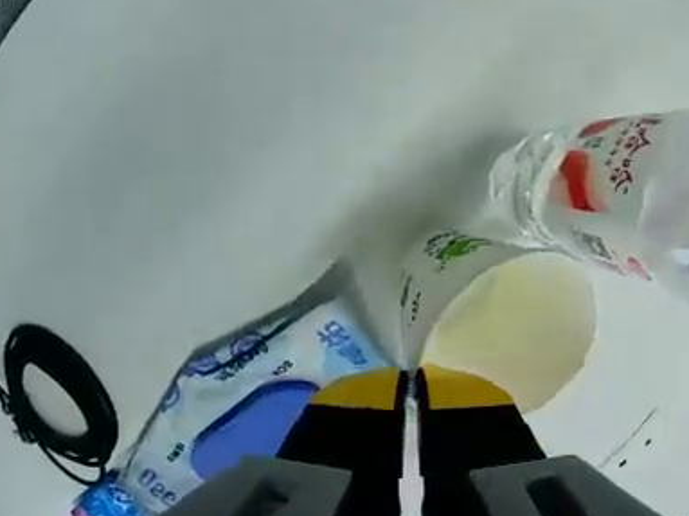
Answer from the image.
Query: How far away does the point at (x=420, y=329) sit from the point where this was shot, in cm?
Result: 12.4 centimetres.
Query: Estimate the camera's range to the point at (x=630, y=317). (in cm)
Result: 21.3 centimetres.
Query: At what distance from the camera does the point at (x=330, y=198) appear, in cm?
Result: 18.1 centimetres.
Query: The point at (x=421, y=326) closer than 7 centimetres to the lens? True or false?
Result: False.
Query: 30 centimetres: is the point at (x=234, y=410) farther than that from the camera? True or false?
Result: False.
